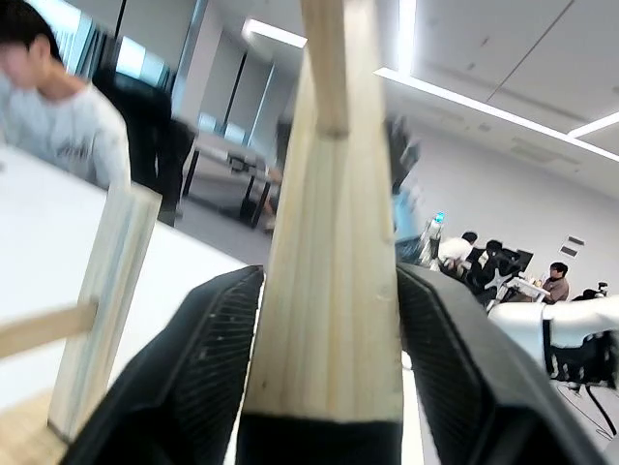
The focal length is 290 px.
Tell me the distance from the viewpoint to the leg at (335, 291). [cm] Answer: 8.8cm from the camera.
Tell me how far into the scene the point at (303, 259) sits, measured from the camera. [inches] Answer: Maybe 3.7in.
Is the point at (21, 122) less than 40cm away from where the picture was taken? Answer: No
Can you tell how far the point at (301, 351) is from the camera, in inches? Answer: 3.2in or so.
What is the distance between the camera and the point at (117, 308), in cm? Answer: It's about 22.5cm away.
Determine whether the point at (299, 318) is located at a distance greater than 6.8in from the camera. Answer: No
